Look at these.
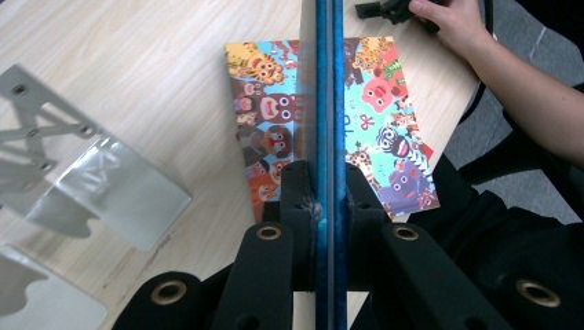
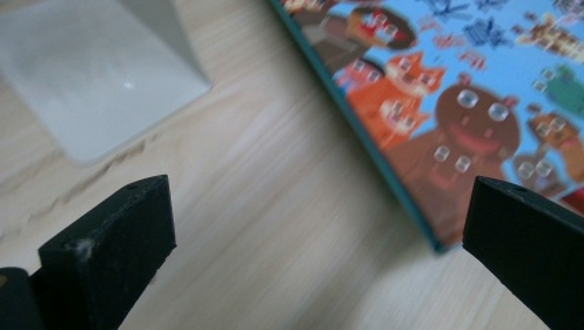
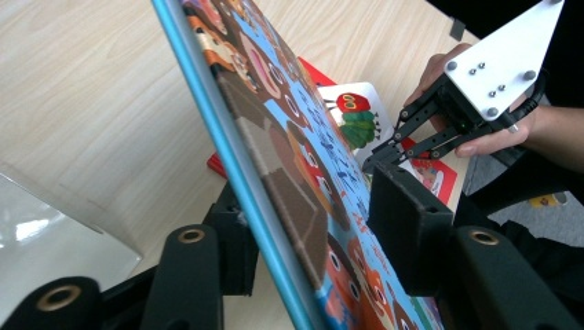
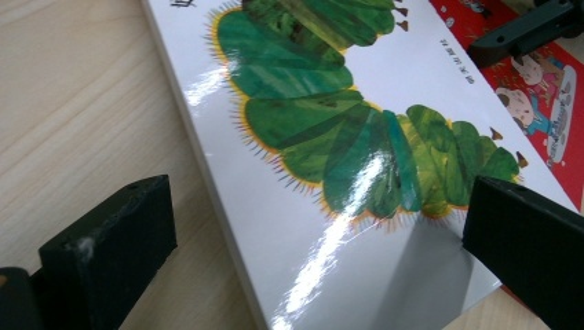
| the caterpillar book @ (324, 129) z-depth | 103 millimeters. |
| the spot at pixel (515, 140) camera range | 125 millimeters. |
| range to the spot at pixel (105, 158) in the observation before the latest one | 268 millimeters. |
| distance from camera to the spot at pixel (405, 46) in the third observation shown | 443 millimeters. |
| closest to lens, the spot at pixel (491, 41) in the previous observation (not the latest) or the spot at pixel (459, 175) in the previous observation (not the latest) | The spot at pixel (491, 41) in the previous observation (not the latest). |
